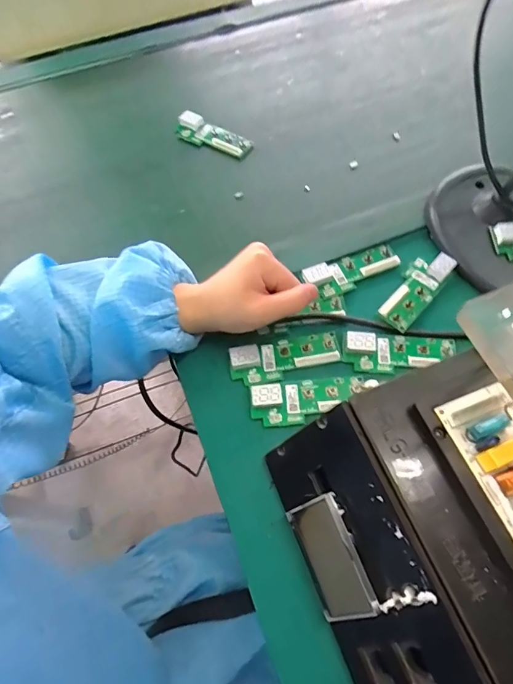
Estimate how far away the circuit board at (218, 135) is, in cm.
51.5
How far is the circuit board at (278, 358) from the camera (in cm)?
37.6
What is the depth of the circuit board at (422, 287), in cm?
40.6
